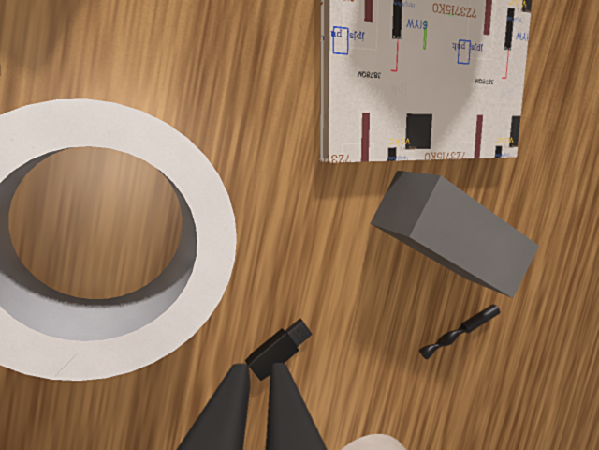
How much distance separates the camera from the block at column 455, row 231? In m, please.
Around 0.239 m.
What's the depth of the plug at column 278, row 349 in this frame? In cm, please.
Looks like 24.6 cm.
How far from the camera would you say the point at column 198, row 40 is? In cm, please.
That's 20.6 cm.
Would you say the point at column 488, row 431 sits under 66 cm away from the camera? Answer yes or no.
yes
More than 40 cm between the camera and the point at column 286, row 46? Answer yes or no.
no
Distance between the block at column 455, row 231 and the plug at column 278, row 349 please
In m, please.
Around 0.123 m.
